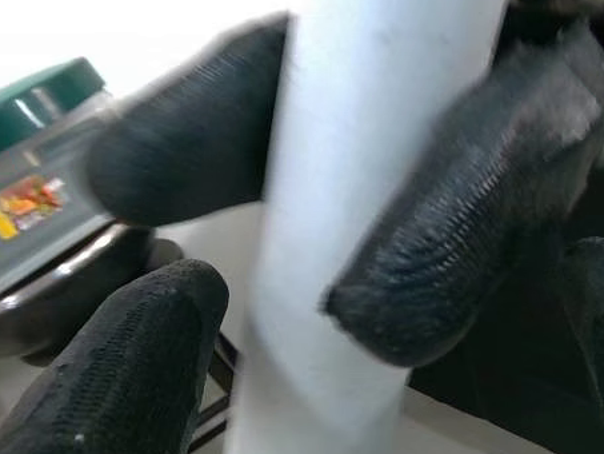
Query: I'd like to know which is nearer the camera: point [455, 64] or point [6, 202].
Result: point [455, 64]
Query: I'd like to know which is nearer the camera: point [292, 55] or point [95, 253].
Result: point [292, 55]
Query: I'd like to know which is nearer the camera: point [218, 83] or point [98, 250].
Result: point [218, 83]
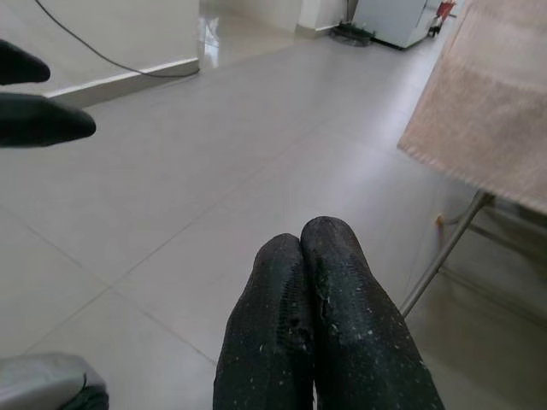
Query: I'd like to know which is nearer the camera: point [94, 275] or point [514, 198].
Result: point [514, 198]
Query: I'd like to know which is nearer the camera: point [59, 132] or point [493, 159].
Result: point [59, 132]
